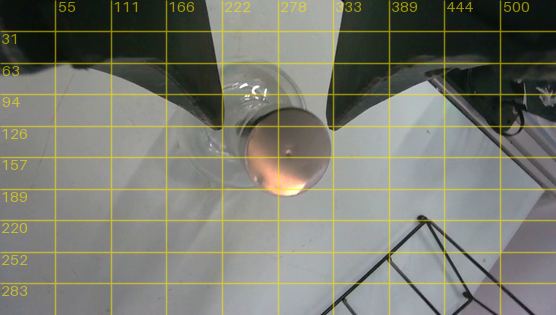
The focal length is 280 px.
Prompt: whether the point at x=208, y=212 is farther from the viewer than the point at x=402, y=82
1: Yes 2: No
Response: 1

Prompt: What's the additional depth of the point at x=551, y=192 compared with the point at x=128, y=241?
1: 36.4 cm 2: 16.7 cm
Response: 2

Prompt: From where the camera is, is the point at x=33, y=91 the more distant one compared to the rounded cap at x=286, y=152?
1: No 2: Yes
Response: 2

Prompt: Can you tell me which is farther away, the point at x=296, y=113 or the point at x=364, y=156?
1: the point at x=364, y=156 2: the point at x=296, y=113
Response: 1

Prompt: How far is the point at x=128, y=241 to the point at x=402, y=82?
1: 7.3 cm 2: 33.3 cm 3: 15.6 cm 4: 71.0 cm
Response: 2

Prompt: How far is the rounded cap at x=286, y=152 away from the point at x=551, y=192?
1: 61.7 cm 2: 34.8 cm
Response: 1

